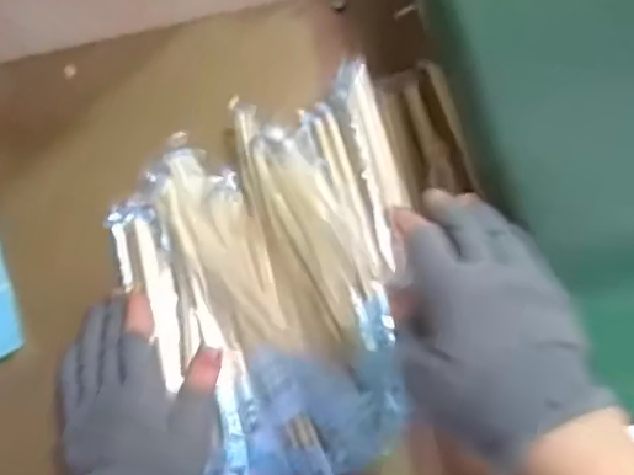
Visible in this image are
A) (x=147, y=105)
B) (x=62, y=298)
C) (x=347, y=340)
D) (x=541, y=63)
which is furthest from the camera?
(x=541, y=63)

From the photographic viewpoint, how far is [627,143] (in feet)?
2.06

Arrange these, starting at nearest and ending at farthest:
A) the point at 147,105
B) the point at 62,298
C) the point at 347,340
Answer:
the point at 347,340 → the point at 62,298 → the point at 147,105

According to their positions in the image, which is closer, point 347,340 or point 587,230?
point 347,340

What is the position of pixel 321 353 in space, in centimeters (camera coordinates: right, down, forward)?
(0.3, 7.7, 47.1)

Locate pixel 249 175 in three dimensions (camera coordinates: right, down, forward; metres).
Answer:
(-0.049, -0.044, 0.524)

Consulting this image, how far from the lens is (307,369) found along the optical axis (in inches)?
18.05

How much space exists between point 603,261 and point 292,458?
1.101 feet

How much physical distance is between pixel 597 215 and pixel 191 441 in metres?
0.41

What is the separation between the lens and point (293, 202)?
0.52 meters

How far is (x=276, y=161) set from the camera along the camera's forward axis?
1.731 ft

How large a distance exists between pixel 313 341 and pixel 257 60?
256mm

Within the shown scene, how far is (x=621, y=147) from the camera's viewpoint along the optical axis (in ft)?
2.06

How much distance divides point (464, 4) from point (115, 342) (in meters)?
0.42

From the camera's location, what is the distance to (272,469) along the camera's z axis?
0.45 metres

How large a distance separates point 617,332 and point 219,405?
347 mm

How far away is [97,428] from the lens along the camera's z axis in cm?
43.3

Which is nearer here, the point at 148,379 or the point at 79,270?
the point at 148,379

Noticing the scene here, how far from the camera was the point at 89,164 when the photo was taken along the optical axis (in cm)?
57.4

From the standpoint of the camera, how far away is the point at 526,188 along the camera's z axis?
2.176 ft

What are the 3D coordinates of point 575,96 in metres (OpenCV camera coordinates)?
(0.226, -0.122, 0.646)

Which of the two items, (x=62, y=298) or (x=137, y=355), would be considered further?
(x=62, y=298)

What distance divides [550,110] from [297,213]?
11.03 inches
